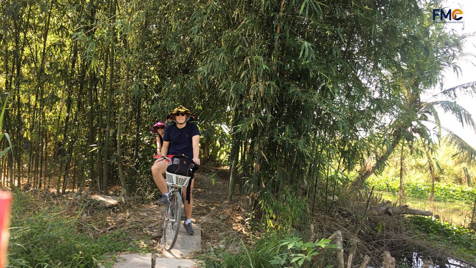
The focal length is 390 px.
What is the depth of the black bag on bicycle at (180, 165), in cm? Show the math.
Opposite edges: (169, 162), (198, 169)
Real size ≈ 25.8 cm
Apparent size = √((198 - 169)² + (169 - 162)²) = 30 px
Depth = focal length · real size / apparent size = 390 · 25.8 / 30 = 335.4 cm
